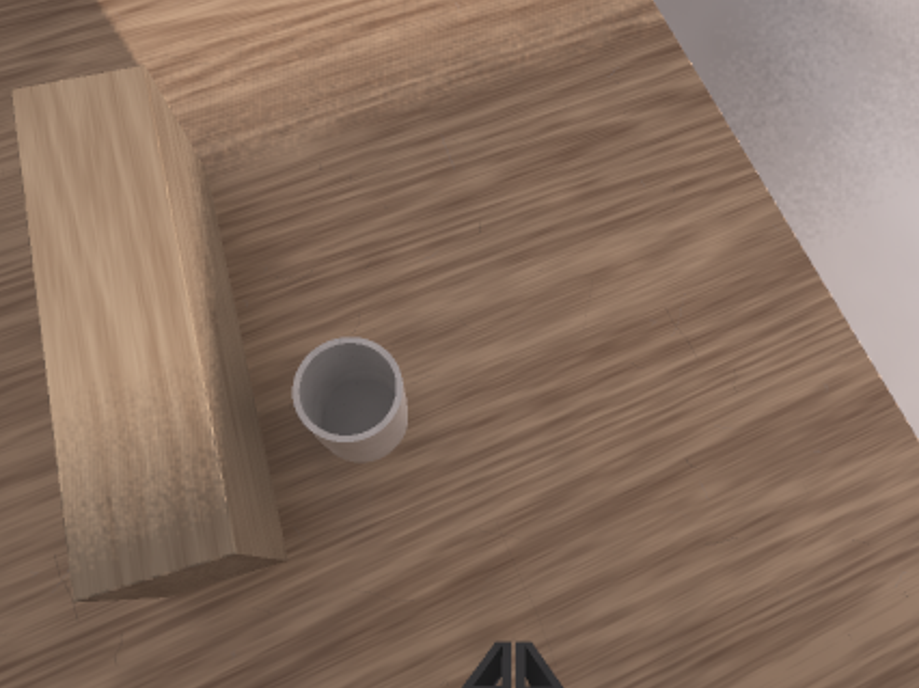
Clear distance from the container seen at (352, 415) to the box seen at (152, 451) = 0.031 m
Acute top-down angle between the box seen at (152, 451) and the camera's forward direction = 19°
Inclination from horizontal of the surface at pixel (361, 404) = 0°
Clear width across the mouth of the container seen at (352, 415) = 0.048 m
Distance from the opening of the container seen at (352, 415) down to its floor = 0.065 m
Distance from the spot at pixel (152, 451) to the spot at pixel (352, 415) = 0.128 m
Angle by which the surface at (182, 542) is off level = 0°
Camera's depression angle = 72°
